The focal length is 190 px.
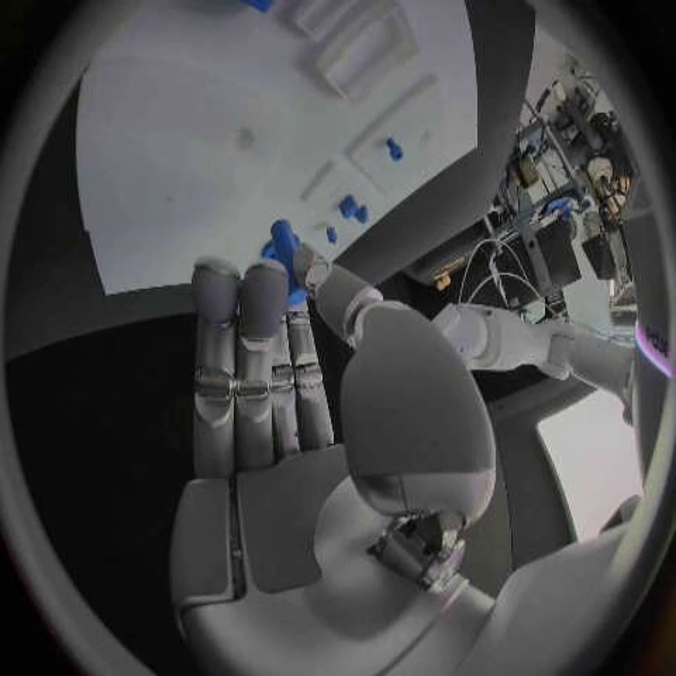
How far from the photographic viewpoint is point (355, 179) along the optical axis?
0.661ft

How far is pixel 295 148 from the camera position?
5.44 inches

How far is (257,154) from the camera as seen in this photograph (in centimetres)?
12.7

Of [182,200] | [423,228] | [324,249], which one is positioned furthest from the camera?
[423,228]

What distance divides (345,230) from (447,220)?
0.333 meters

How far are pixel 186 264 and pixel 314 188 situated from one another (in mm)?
176

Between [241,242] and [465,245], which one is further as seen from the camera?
[465,245]

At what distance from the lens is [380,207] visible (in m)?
0.279

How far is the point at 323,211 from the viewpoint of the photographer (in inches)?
9.31

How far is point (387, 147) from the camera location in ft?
0.535

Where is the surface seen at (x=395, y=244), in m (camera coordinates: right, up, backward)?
(0.164, 0.194, -0.455)

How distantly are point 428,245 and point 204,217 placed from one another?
64.0 cm

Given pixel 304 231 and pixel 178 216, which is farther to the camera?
pixel 304 231

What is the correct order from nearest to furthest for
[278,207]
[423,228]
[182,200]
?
1. [182,200]
2. [278,207]
3. [423,228]

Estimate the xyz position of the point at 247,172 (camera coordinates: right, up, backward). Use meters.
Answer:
(-0.079, 0.121, -0.138)

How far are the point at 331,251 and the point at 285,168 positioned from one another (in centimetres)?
20.0

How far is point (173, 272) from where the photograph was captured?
18.5cm

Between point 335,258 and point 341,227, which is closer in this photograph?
point 341,227

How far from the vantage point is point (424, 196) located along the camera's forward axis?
292mm

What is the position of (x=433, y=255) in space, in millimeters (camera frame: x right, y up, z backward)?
(739, 478, -1220)

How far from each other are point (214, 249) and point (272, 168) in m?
0.113

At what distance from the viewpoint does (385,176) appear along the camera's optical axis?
0.696 feet

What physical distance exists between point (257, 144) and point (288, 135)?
0.027 metres
